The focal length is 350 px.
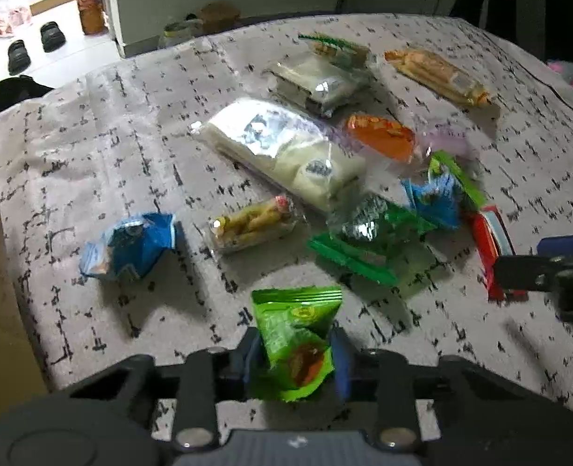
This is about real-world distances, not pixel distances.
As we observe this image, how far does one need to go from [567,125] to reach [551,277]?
0.34m

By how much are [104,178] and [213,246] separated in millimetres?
104

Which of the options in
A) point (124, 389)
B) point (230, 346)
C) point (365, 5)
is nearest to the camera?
point (124, 389)

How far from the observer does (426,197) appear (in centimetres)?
20.4

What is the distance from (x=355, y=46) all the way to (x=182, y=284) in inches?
9.28

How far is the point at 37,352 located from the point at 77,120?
7.75 inches

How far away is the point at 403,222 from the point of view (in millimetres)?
182

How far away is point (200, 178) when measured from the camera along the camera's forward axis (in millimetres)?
225

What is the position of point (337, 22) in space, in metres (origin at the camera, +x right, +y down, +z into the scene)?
(0.059, -0.256, 0.364)

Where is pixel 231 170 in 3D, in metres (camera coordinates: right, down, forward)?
(-0.037, -0.042, 0.231)

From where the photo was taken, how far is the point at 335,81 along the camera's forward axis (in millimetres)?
256

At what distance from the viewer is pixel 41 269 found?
17.9 cm

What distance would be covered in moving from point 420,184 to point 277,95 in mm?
138

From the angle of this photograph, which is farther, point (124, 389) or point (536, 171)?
point (536, 171)

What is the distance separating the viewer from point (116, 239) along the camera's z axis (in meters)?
0.17

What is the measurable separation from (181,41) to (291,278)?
3.559 ft

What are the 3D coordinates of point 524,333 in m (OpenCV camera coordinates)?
(0.150, 0.062, 0.176)

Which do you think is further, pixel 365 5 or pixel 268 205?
pixel 365 5

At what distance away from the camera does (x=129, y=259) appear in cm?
16.7

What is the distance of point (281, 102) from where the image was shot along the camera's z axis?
0.906ft

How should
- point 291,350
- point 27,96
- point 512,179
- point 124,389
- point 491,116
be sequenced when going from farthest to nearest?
point 27,96
point 491,116
point 512,179
point 291,350
point 124,389

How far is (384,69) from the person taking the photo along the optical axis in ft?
1.02

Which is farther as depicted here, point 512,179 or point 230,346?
point 512,179
